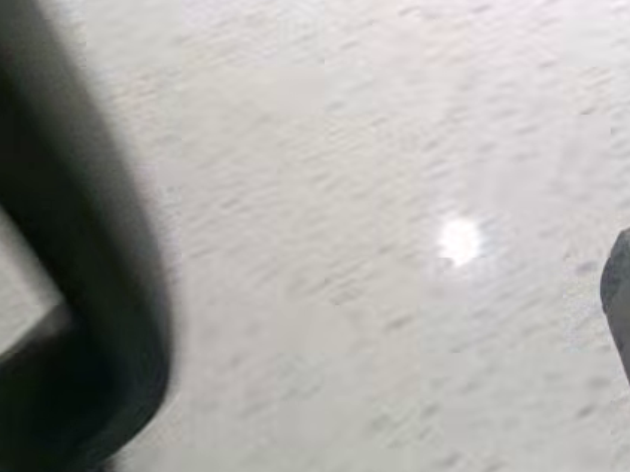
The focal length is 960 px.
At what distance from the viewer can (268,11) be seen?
0.366 metres

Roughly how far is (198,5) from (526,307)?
7.31 inches

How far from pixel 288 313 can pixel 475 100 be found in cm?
9.6

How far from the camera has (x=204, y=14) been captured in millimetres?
373

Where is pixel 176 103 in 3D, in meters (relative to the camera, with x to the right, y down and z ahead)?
(-0.051, -0.048, 0.343)

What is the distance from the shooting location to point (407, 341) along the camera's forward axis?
26.7 centimetres

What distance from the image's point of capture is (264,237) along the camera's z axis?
0.298m

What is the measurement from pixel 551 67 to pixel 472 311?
9.4 centimetres

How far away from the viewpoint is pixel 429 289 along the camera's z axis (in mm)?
276

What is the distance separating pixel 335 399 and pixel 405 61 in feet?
0.424

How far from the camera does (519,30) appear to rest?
0.332 meters

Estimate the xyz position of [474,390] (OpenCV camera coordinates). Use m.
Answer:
(0.041, 0.041, 0.255)

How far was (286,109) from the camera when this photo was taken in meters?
0.331

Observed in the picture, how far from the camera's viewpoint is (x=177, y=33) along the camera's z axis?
1.207 feet

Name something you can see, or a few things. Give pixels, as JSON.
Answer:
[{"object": "handle", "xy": [63, 273]}]
